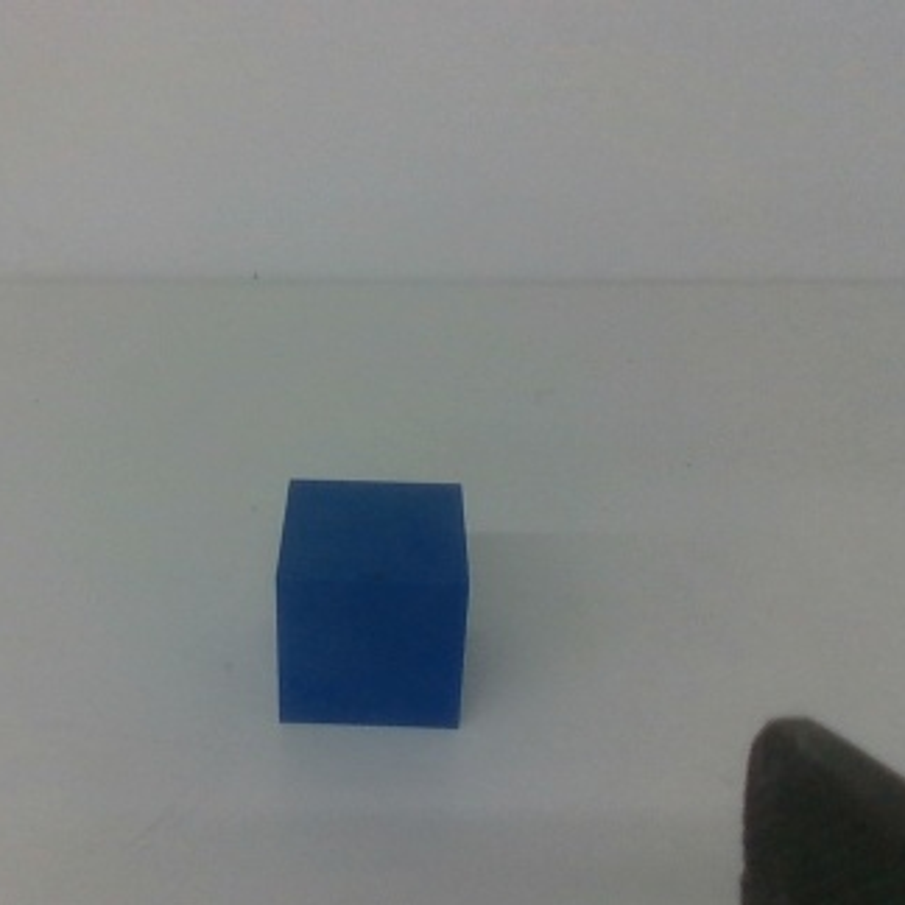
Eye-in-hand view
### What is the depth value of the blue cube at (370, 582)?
324 millimeters.

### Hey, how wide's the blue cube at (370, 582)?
49 millimeters.

